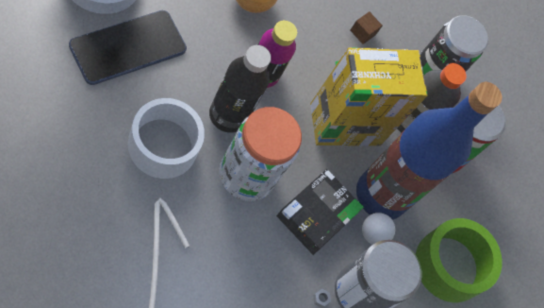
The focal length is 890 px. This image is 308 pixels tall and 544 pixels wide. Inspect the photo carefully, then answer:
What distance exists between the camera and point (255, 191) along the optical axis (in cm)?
111.2

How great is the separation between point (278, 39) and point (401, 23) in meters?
0.277

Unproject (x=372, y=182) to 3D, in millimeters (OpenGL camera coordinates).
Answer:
(130, -37, -1143)

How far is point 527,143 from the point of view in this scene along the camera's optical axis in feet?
4.273

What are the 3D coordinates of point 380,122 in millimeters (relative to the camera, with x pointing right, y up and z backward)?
(141, 41, -1157)

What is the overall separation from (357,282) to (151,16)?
46.0cm

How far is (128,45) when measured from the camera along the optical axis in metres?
1.183

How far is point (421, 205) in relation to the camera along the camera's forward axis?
3.987 feet

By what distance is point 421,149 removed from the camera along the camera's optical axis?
102.1cm

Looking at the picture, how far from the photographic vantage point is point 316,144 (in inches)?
47.46

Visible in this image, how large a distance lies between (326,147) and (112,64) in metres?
0.309

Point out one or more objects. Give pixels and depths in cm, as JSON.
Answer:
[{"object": "box", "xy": [368, 96], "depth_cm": 108.0}, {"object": "bottle", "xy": [279, 48], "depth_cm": 114.1}, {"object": "jar", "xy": [455, 44], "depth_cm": 119.0}]

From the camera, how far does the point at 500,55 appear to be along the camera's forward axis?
135.3 centimetres

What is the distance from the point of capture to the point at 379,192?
1135mm
